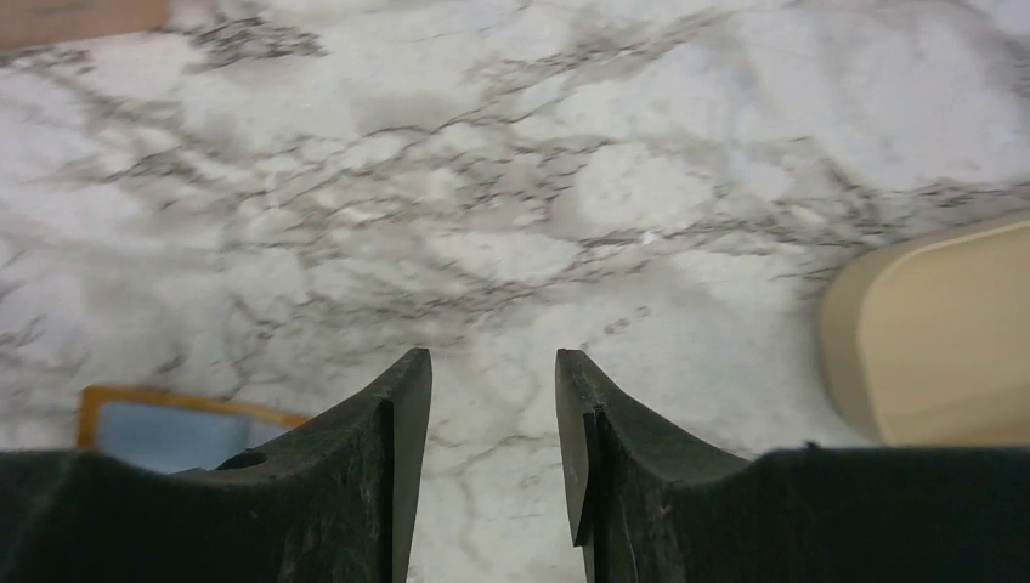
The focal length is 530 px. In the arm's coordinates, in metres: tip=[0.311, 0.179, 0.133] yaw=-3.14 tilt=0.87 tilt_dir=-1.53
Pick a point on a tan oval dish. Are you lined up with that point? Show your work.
Tan oval dish: pixel (935, 328)
Going straight down, the gripper lands at: (514, 329)
Gap right in the image ≈ 0.211 m
Gap up in the image ≈ 0.000 m
Image right, in the arm's axes = (cos(yaw), sin(yaw)) = (cos(-3.14), sin(-3.14)) = (-1.000, -0.002)
Image up, in the arm's axes = (-sin(yaw), cos(yaw)) = (0.002, -1.000)
Move = gap right × image right + gap up × image up = 0.211 × (-1.000, -0.002) + 0.000 × (0.002, -1.000) = (-0.211, 0.000) m
New position = tip + move = (0.311, 0.179) + (-0.211, 0.000) = (0.100, 0.179) m
Length of the move = √((-0.211)² + 0.000²) = 0.211 m
Lined up (within 0.02 m)? 0.211 ≥ 0.02, so no
